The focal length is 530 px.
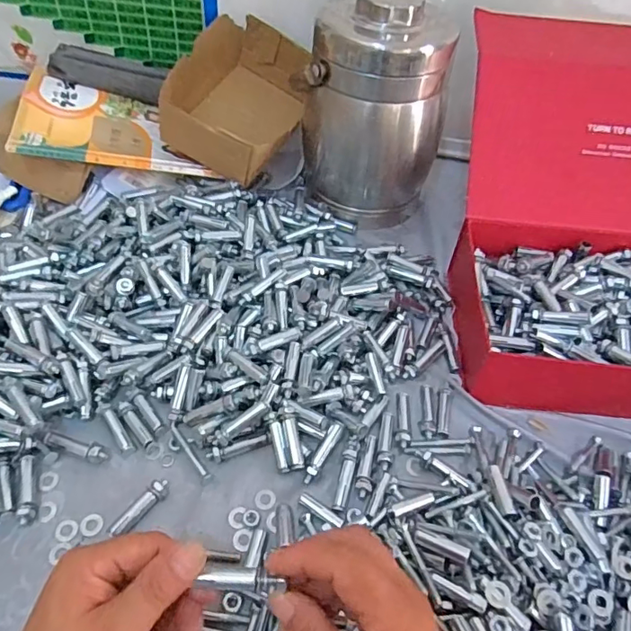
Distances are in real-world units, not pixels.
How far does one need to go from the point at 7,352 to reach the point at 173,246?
188 mm

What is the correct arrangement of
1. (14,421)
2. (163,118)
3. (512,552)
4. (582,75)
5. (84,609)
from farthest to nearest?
(163,118), (582,75), (14,421), (512,552), (84,609)

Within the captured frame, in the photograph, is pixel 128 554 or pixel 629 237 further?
pixel 629 237

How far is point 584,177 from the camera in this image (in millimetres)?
561

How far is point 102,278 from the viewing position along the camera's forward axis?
518 millimetres

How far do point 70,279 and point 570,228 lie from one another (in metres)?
0.518

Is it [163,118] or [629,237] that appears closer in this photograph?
[629,237]

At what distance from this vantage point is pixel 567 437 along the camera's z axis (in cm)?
47.1

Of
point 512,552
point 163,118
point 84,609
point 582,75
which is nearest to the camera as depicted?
point 84,609

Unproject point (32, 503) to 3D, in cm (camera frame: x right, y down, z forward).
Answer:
(-21.5, 14.3, 40.0)

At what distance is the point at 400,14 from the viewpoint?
1.655ft

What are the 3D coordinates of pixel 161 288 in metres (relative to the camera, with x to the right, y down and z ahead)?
(-0.155, -0.028, 0.531)

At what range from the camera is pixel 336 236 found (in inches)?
24.67

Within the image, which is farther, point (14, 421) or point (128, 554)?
point (14, 421)

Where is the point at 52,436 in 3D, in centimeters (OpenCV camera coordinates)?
(-21.9, 10.1, 43.9)

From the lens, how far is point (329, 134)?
1.933 ft

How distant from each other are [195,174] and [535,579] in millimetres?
553

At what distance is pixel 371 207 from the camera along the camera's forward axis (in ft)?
2.105

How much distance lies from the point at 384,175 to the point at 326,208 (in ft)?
0.260

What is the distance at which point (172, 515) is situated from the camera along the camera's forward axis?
40.7 centimetres

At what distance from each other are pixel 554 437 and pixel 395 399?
14.3cm

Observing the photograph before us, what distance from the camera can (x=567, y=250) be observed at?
0.555 metres

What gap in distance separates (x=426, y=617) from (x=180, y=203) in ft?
1.603
